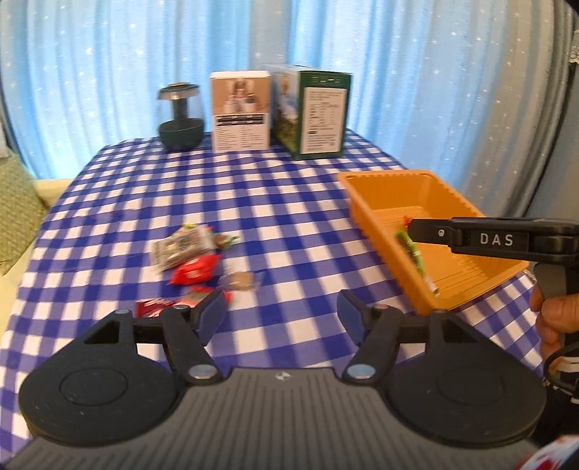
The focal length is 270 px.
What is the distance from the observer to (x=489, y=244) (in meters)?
0.142

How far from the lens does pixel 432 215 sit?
45.2 cm

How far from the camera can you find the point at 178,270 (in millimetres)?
299

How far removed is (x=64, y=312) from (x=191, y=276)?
0.187 meters

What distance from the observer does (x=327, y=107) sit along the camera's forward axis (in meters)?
0.540

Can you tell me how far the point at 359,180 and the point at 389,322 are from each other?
1.226 feet

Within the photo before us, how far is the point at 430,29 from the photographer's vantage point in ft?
2.063

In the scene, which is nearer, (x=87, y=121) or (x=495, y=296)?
(x=495, y=296)

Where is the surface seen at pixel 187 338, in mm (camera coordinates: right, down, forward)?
(-29, 34, 75)

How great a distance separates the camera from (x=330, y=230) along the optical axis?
1.351ft

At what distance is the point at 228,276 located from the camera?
12.59 inches

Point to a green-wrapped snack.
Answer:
[413,249]

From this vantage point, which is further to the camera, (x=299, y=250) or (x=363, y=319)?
(x=299, y=250)

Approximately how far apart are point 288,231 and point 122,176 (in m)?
0.401

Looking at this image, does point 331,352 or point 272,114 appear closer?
point 331,352

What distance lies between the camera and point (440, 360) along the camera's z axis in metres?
0.057

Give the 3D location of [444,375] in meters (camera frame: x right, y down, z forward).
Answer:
(0.040, 0.037, 0.051)

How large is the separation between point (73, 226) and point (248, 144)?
43.4 centimetres
